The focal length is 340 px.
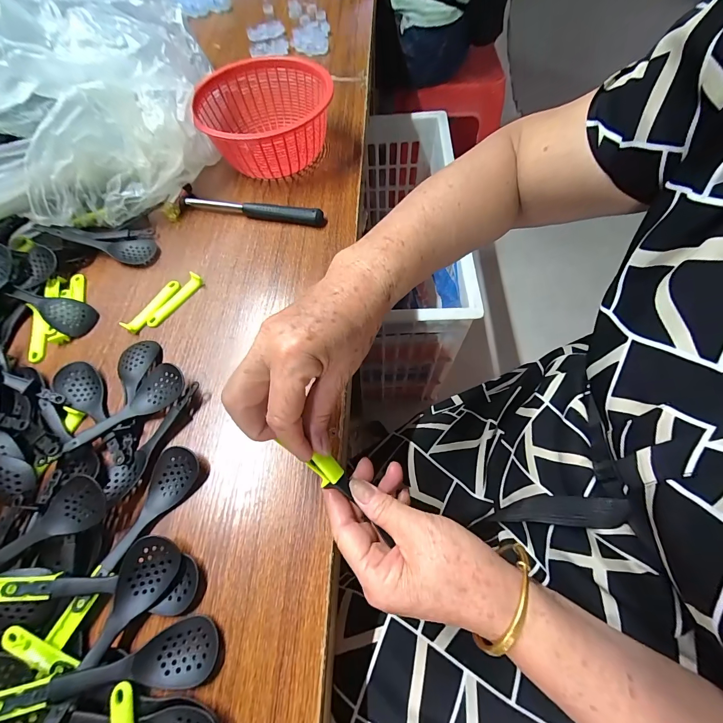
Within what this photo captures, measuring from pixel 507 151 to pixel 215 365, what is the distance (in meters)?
0.34

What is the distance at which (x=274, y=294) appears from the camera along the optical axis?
385 millimetres

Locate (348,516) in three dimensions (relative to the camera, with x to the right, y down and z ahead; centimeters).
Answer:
(-0.9, 11.5, 25.1)

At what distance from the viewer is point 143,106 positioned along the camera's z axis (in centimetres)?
38.9

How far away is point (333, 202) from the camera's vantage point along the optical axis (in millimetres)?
451

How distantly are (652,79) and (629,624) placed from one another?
375 mm

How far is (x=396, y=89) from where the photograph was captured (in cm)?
95.9

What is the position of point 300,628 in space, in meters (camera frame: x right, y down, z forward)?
(-0.045, 0.198, 0.252)

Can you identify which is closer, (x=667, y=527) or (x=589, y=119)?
(x=667, y=527)

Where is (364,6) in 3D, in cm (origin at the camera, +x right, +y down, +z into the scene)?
(0.6, -72.0, 69.0)

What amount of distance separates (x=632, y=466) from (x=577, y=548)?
0.12 m

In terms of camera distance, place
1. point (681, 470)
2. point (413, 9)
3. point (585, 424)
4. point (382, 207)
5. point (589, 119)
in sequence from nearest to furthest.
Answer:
1. point (681, 470)
2. point (589, 119)
3. point (585, 424)
4. point (413, 9)
5. point (382, 207)

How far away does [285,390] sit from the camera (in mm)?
211

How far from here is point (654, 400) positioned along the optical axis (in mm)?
208

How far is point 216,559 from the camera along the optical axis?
0.903 feet

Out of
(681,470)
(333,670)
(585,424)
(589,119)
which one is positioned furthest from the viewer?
(585,424)

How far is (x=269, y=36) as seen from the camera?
2.086 feet

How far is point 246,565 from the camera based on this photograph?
0.27 metres

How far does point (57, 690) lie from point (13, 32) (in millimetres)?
520

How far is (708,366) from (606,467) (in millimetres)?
143

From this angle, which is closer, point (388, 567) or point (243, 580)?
point (388, 567)

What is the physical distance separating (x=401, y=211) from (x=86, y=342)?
1.196ft

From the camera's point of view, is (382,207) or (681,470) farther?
(382,207)
